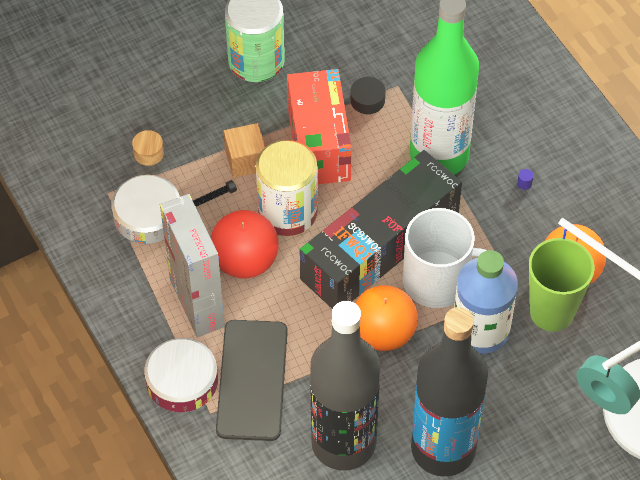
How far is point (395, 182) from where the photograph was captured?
91.60 inches

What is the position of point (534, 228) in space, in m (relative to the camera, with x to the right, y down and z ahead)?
(0.267, -0.014, 2.382)

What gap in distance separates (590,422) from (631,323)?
0.145 metres

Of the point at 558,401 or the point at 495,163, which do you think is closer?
the point at 558,401

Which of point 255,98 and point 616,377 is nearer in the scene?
point 616,377

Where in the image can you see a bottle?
(445, 91)

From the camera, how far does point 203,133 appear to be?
8.066 ft

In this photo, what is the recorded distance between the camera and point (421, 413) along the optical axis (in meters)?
2.106

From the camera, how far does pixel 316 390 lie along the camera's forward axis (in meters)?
2.073

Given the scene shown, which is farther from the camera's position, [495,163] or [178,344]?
[495,163]

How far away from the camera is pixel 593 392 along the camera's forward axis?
2.076m

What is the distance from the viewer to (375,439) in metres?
2.200

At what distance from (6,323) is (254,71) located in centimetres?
90.7

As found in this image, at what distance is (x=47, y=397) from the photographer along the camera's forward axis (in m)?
3.114

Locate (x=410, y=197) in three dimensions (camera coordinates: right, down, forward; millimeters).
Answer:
(110, -51, 2315)

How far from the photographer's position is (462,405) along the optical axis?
2.053 m

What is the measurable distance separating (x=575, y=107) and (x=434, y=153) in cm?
22.5

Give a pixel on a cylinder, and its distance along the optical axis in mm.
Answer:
(148, 148), 2418 mm

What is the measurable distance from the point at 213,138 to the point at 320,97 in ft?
0.521
